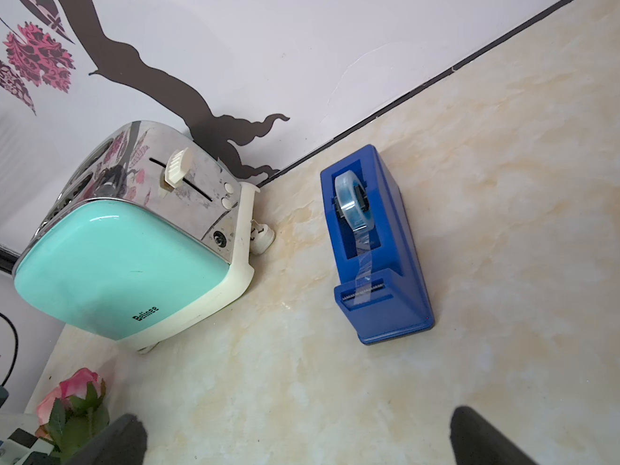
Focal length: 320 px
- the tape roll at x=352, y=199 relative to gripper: Right by 4.3cm, up by 0.7cm, forward by 18.4cm
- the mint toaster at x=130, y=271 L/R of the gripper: Left
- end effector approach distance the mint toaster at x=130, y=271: 23.1cm
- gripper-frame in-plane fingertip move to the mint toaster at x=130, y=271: Left by 18.1cm, down by 8.4cm
